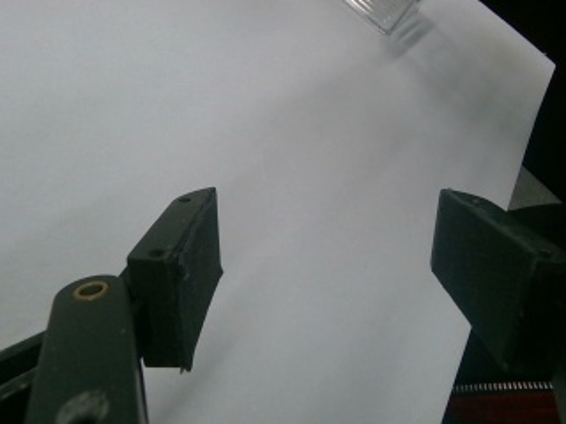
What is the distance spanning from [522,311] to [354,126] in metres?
0.204

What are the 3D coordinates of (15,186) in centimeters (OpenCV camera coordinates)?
(-10.8, -1.0, 15.5)

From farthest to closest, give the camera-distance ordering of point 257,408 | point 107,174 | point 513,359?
point 107,174, point 257,408, point 513,359

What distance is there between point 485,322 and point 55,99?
0.196 m

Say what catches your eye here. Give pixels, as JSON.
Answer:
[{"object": "clear case", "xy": [382, 11]}]

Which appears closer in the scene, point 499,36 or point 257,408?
point 257,408

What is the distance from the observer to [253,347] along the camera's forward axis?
161mm

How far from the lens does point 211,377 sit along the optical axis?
0.149m

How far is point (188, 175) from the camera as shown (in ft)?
0.622

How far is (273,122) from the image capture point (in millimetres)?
231

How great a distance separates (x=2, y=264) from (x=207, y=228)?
98mm

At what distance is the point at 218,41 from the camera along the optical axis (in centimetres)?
24.7

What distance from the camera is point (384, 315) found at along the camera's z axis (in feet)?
0.640

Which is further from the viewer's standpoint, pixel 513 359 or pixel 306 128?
pixel 306 128

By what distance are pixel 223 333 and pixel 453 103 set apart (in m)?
0.282

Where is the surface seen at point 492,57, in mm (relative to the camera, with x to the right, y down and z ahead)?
(226, -167, 408)

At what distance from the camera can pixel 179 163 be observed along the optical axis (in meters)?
0.191

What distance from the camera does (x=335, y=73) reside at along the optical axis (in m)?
0.281
